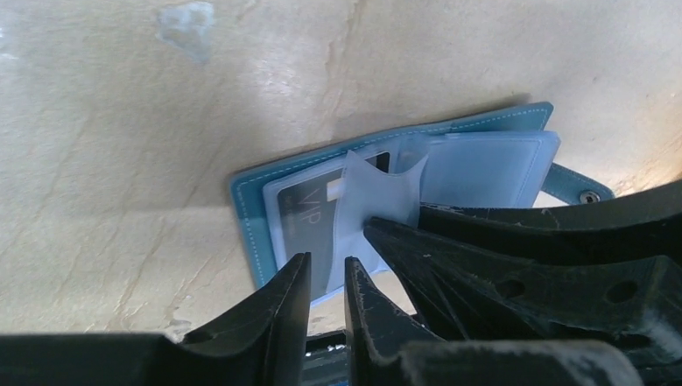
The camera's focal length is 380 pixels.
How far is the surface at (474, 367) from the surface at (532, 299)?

0.095 m.

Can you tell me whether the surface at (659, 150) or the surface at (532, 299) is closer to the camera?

The surface at (532, 299).

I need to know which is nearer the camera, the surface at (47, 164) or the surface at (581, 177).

The surface at (47, 164).

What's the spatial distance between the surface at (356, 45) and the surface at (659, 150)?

0.309 m.

